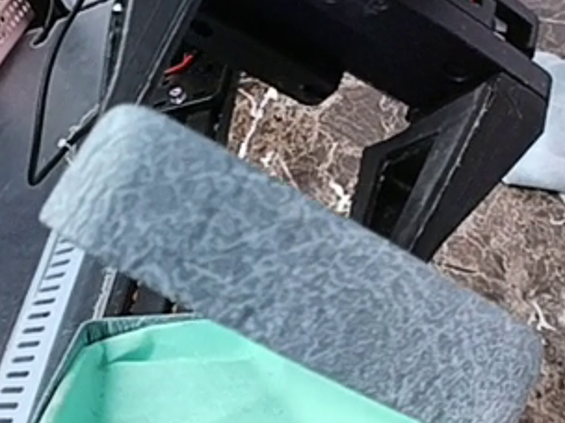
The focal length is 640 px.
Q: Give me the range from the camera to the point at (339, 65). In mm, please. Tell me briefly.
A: Looking through the camera, the point at (339, 65) is about 184 millimetres away.
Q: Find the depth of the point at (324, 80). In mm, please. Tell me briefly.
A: The point at (324, 80) sits 186 millimetres from the camera.
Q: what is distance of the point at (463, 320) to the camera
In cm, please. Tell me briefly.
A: The distance from the camera to the point at (463, 320) is 7.5 centimetres.
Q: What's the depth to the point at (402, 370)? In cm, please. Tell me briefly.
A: Looking through the camera, the point at (402, 370) is about 7.4 centimetres away.
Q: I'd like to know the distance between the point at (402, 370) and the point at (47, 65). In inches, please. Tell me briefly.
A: The point at (402, 370) and the point at (47, 65) sit about 26.1 inches from each other.
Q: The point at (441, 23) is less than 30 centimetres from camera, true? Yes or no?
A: yes
